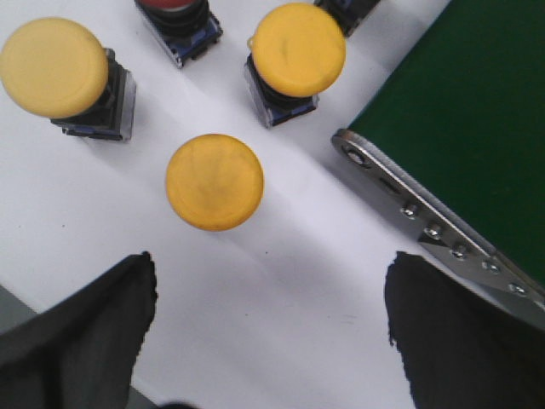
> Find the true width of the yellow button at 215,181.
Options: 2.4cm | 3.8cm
3.8cm
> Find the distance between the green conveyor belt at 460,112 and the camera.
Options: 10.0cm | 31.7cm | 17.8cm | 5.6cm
17.8cm
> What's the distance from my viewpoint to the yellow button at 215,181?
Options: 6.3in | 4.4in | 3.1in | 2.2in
6.3in
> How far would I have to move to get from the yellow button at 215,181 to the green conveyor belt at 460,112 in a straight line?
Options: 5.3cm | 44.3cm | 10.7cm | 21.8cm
10.7cm
